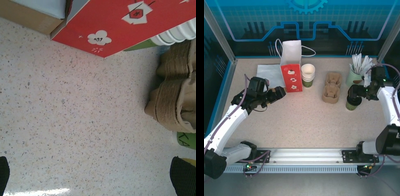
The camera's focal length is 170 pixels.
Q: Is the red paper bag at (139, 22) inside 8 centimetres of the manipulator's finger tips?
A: nope
